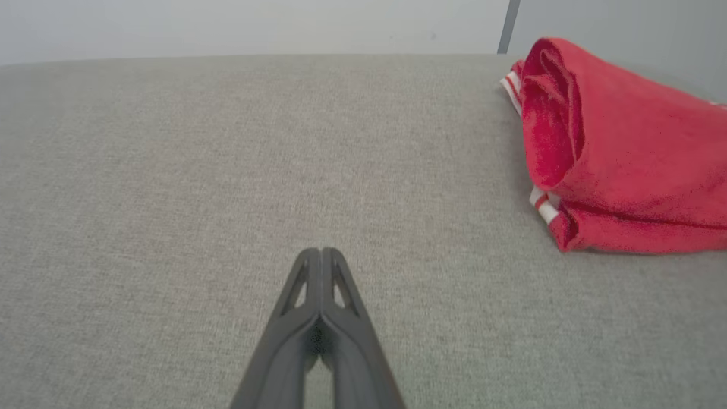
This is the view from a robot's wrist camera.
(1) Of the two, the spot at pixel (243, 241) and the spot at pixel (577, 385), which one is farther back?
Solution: the spot at pixel (243, 241)
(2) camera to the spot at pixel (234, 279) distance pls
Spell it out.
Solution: eight inches
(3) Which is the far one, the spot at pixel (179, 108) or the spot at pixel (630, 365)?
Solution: the spot at pixel (179, 108)
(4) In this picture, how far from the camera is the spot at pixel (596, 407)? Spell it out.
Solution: six inches
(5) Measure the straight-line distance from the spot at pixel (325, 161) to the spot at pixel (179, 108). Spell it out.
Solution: six inches
